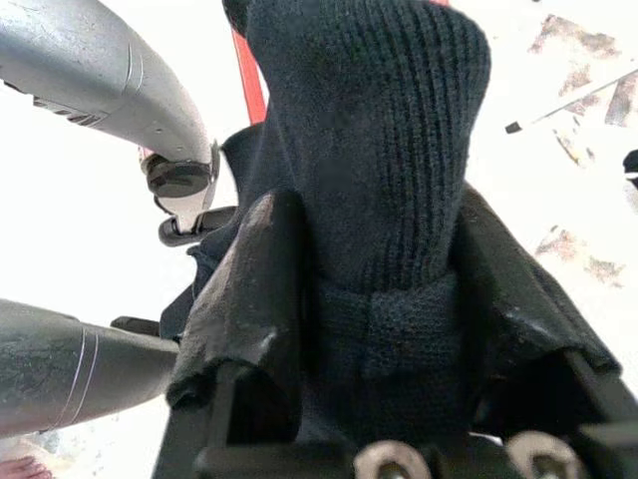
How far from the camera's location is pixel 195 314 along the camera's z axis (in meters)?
0.062

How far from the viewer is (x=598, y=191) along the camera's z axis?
1.008 meters

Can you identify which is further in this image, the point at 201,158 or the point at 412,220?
the point at 201,158

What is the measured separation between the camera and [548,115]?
95.5 cm

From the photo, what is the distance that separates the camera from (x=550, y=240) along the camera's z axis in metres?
0.955

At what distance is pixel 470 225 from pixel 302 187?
31 millimetres

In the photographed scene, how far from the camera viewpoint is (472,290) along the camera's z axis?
62 millimetres

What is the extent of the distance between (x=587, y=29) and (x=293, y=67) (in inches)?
55.96

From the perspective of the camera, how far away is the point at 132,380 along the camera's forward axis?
0.363 meters

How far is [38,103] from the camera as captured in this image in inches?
11.12

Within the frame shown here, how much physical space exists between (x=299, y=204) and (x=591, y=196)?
1.150 metres

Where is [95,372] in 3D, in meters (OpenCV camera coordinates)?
(-0.183, 0.112, 0.322)

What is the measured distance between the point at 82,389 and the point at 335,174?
1.104 ft

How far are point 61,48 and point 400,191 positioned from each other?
28.6cm

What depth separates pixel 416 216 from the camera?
62mm

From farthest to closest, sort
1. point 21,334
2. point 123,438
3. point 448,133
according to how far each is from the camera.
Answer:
point 123,438 > point 21,334 > point 448,133

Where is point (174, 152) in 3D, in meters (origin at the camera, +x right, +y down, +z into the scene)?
(-0.149, -0.083, 0.408)

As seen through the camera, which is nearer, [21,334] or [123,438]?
[21,334]

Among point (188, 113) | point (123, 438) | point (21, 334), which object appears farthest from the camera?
point (123, 438)

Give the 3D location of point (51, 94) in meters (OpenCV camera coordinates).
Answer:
(-0.186, -0.096, 0.274)

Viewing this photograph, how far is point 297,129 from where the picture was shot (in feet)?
0.235

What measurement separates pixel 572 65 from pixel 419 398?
1.320 metres
